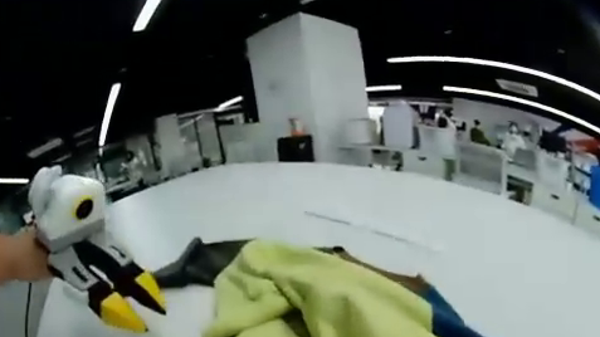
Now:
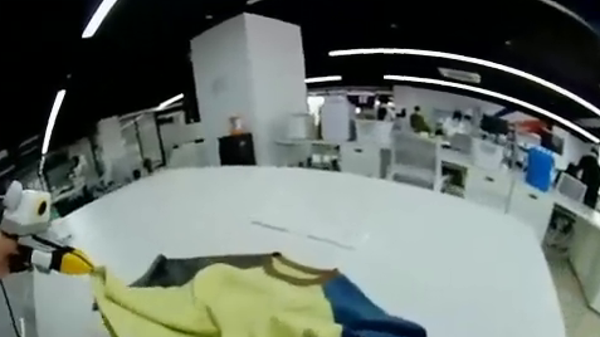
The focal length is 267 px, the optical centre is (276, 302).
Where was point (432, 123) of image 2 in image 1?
[492, 139]
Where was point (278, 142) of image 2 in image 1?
[339, 146]
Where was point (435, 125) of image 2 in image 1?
[495, 140]
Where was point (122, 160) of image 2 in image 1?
[181, 158]
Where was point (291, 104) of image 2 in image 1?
[351, 109]
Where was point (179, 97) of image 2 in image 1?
[238, 99]
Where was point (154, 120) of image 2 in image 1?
[213, 120]
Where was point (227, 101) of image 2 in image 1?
[285, 102]
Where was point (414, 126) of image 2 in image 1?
[474, 140]
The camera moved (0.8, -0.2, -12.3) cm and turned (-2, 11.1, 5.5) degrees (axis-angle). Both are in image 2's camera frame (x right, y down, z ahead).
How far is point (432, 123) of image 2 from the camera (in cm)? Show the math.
In image 1: (492, 139)
Lens distortion: too large to triangulate
Depth ≈ 375.4 cm
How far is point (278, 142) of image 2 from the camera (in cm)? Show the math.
In image 1: (339, 146)
Lens distortion: too large to triangulate
Depth ≈ 254.6 cm
